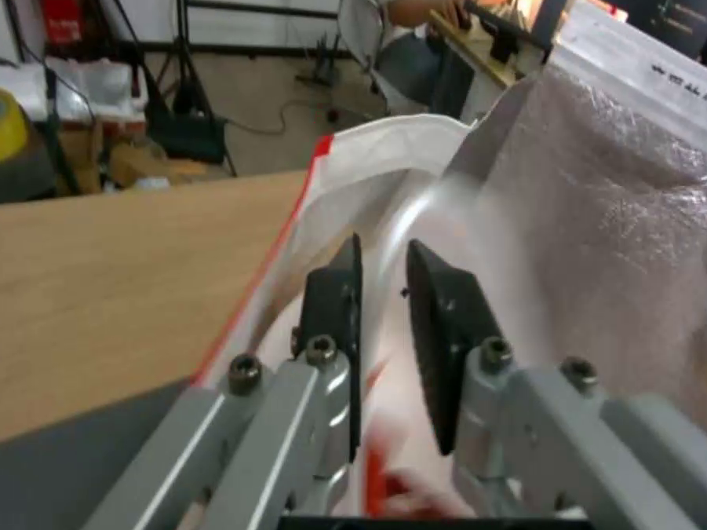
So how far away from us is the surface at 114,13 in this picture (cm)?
219.1 cm
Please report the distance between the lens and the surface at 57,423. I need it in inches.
13.6 in
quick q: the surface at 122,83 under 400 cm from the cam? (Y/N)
Y
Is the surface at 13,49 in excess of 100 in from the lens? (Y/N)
N
